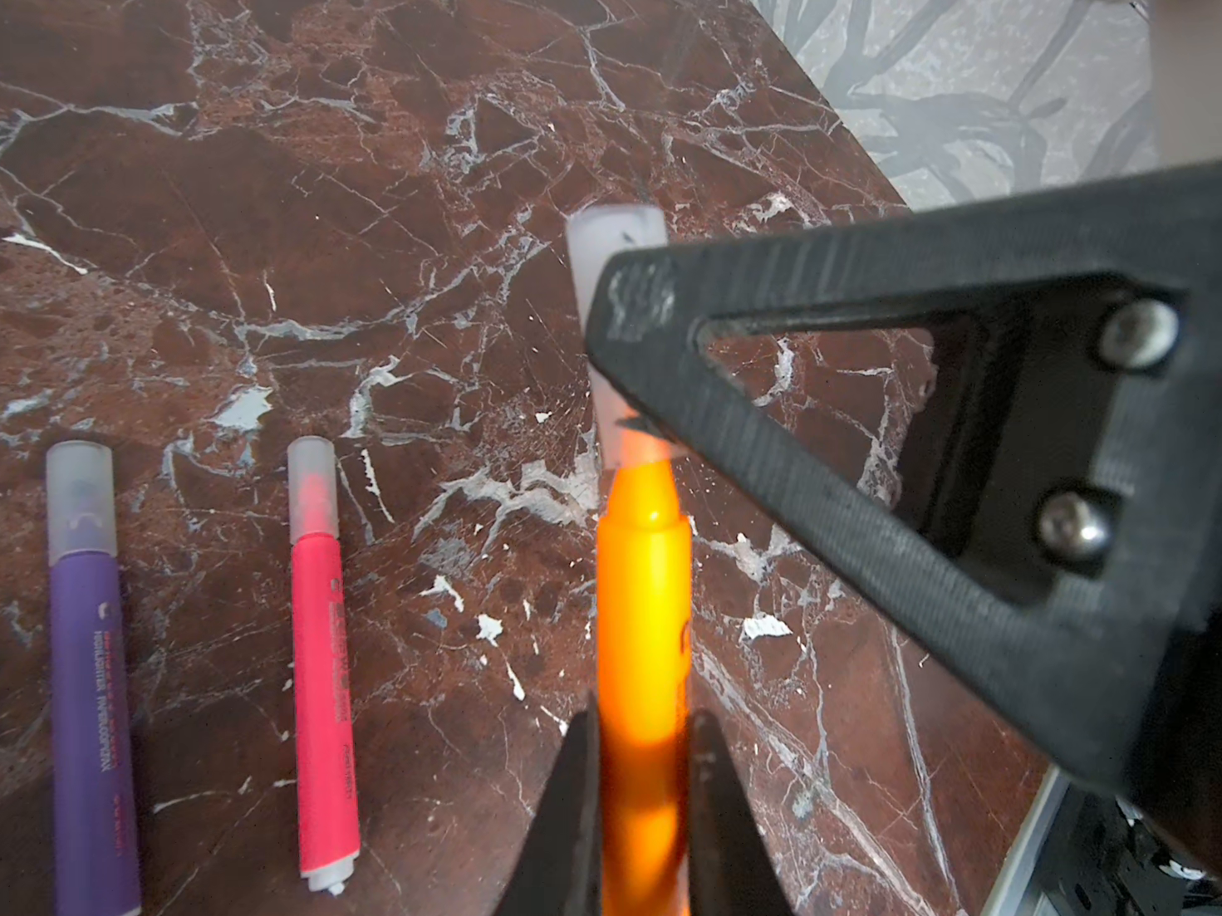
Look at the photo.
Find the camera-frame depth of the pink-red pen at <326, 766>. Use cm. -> 17.3 centimeters
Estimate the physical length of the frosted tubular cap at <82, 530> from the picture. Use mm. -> 35 millimeters
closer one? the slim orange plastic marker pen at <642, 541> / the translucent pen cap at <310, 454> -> The slim orange plastic marker pen
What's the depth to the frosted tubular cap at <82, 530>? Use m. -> 0.173 meters
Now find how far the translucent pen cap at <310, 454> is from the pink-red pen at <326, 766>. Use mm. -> 100 millimeters
